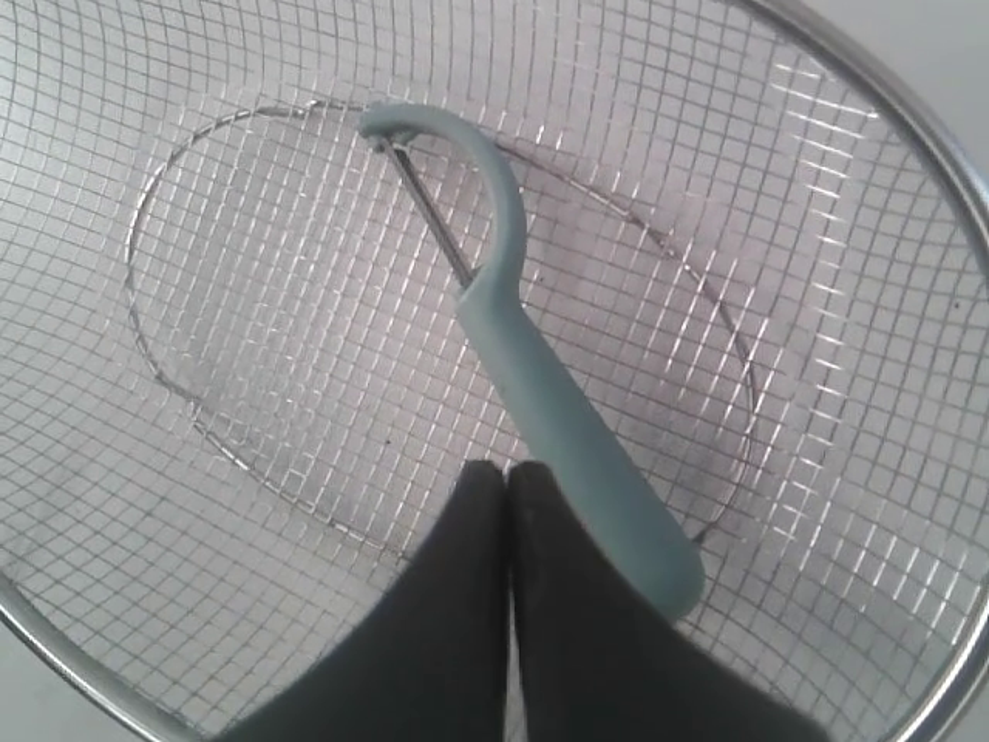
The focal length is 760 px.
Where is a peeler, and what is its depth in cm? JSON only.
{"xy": [541, 404], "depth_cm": 19.0}
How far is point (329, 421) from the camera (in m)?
0.235
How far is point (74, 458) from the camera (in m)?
0.260
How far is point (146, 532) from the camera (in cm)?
25.1
